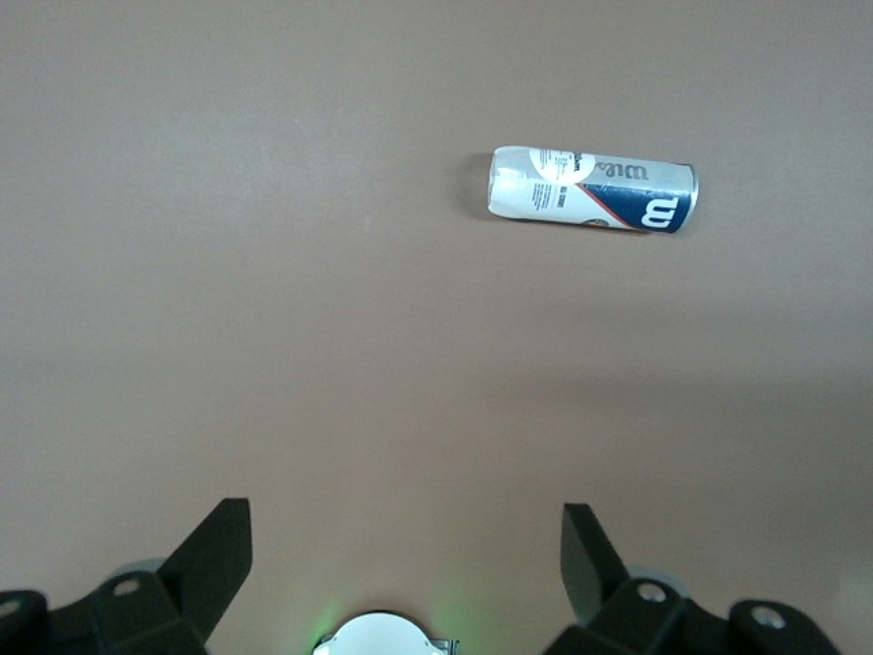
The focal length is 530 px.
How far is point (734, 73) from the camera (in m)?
0.588
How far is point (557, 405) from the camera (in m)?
0.666
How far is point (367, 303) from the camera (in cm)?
64.3
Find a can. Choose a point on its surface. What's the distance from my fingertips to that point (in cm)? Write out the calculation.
Where the fingertips would meet: pixel (407, 533), depth ≈ 16.4 cm
Can: pixel (591, 188), depth ≈ 54.4 cm
Ahead = object depth − fingertip depth = 54.4 − 16.4 = 38.0 cm
Right of the fingertips ≈ 16.5 cm
Down from the fingertips ≈ -21.1 cm
Distance = √(ahead² + right² + down²) = √(38.0² + 16.5² + (-21.1)²) = 46.5 cm
